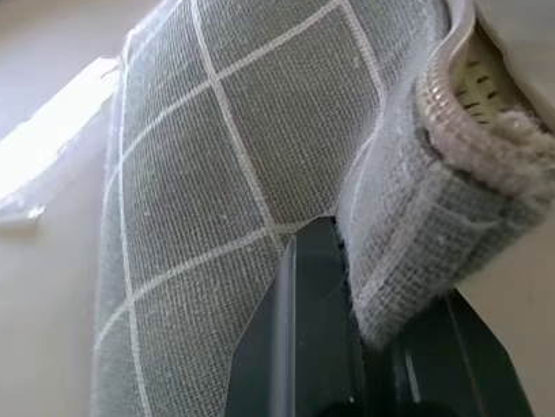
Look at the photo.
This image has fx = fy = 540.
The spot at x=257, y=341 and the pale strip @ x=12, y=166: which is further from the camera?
pale strip @ x=12, y=166
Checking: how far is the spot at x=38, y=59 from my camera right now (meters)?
0.291
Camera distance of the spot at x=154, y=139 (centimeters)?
12.8
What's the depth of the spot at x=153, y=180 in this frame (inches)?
4.9
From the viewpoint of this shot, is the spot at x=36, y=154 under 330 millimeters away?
Yes
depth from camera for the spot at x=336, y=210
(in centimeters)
9.5
